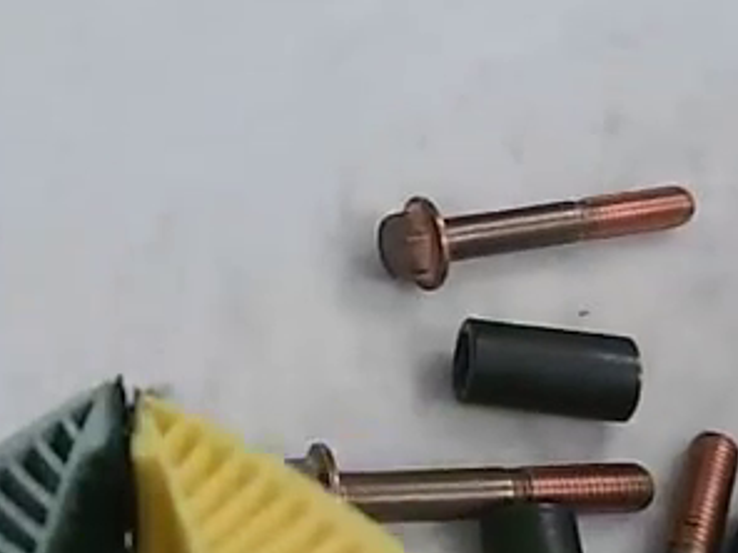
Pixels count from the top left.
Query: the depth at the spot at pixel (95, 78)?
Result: ~28.9 centimetres
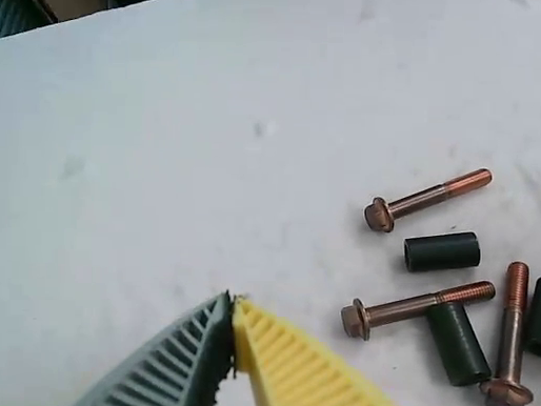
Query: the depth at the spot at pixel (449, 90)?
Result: ~34.0 centimetres
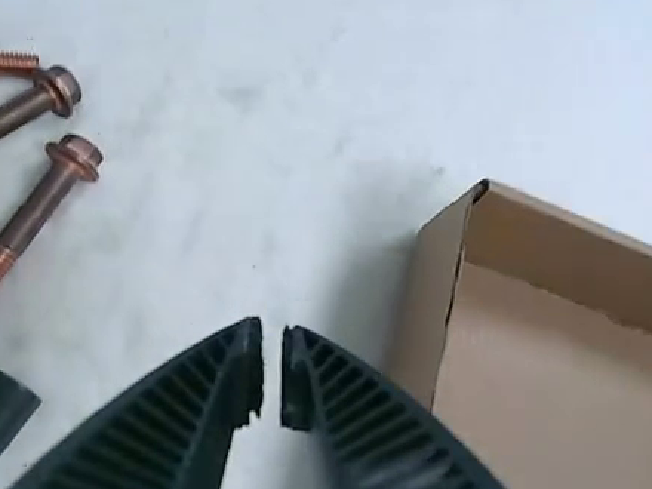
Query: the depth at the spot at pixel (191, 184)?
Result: ~24.8 centimetres
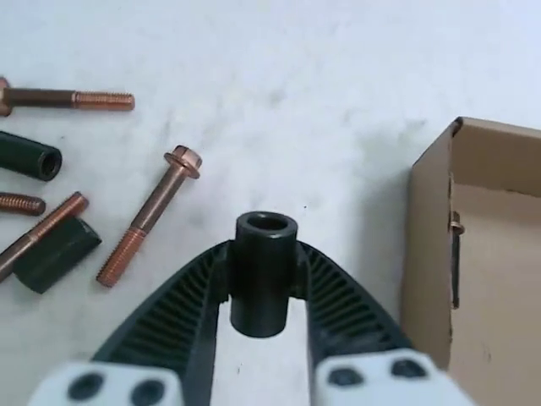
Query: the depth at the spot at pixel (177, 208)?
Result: ~21.8 centimetres
